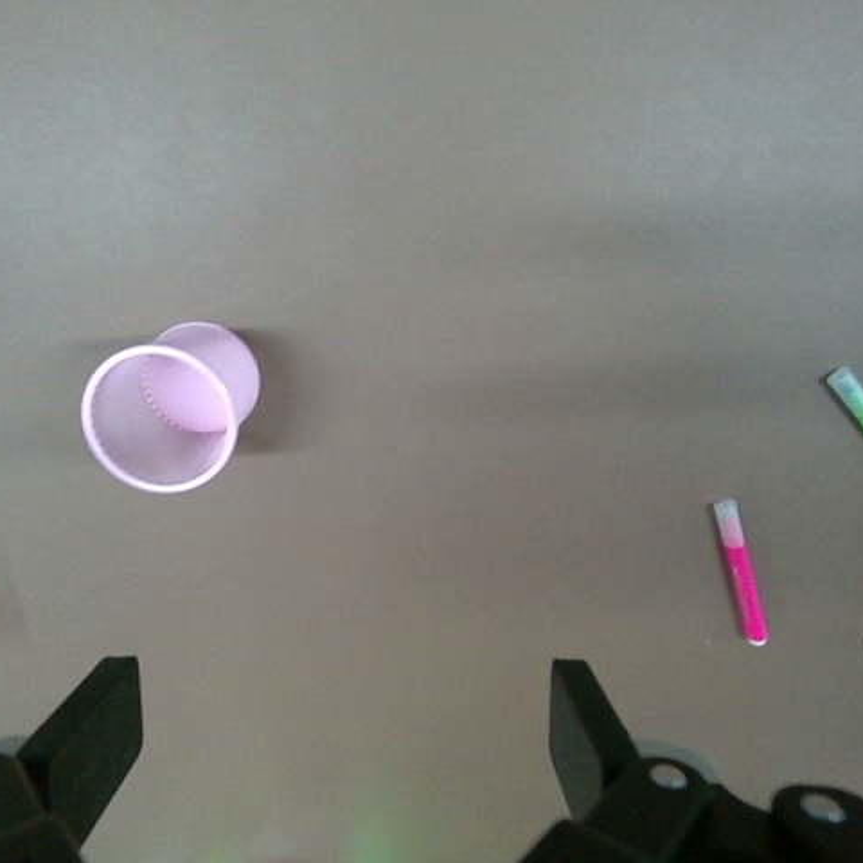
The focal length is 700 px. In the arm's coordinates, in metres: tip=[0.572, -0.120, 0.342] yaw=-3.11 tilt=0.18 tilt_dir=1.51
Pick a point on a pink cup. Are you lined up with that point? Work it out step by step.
Pink cup: at (162, 416)
Spot straight below the gripper: (381, 398)
Error right in the image ≈ -0.156 m
Error up in the image ≈ -0.008 m
Image right, in the arm's axes = (cos(yaw), sin(yaw)) = (cos(-3.11), sin(-3.11)) = (-1.000, -0.032)
Image up, in the arm's axes = (-sin(yaw), cos(yaw)) = (0.032, -1.000)
Move = error right × image right + error up × image up = -0.156 × (-1.000, -0.032) + (-0.008) × (0.032, -1.000) = (0.156, 0.013) m
Target = tip + move = (0.572, -0.120) + (0.156, 0.013) = (0.728, -0.107) m
Length of the move = √(0.156² + 0.013²) = 0.157 m
Lined up (within 0.02 m)? 0.157 ≥ 0.02, so no
